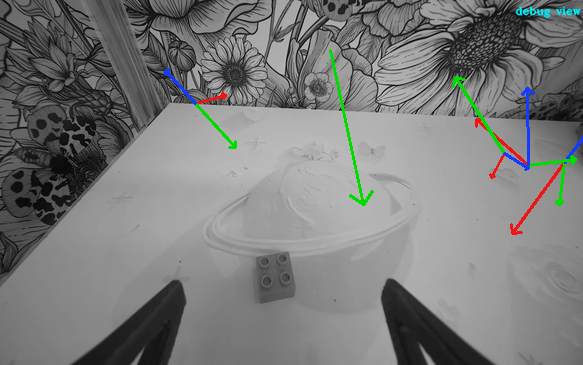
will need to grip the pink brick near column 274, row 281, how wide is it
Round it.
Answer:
Approx. 3 centimeters.
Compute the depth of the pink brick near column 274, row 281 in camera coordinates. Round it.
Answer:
Approx. 17 centimeters.
